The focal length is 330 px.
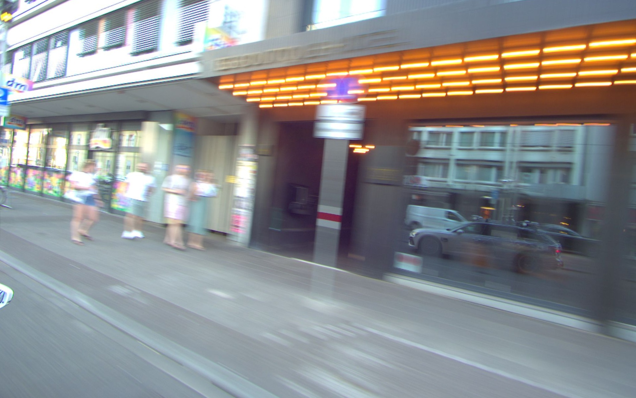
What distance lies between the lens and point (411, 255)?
6270 millimetres

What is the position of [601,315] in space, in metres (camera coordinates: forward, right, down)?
(4.58, 3.95, 1.45)

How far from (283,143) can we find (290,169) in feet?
2.66

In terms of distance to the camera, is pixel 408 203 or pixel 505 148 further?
pixel 408 203

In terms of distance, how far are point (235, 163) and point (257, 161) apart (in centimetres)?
186

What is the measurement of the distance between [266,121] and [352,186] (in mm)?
4944

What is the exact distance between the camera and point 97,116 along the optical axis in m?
11.9

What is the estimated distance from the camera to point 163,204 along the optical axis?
992cm

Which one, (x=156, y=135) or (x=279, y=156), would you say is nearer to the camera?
(x=279, y=156)

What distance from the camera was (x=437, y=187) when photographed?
597 cm

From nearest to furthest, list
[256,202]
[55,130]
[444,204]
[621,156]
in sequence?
1. [621,156]
2. [444,204]
3. [256,202]
4. [55,130]

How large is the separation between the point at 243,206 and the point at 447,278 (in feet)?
16.2

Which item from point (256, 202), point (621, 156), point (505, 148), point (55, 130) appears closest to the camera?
point (621, 156)

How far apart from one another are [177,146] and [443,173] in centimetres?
793

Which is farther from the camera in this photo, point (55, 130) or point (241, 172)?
point (55, 130)

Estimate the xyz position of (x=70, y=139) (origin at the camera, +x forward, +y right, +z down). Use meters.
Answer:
(13.40, -10.19, -2.69)

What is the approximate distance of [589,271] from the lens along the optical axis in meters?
4.79

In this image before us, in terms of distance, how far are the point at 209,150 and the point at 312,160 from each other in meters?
3.28

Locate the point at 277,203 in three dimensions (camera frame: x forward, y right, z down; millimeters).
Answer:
(8115, -1034, -112)

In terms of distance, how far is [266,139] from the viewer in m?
7.87

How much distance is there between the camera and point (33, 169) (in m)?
17.7

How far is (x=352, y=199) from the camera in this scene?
39.8 ft

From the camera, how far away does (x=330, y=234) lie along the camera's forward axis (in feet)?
34.7
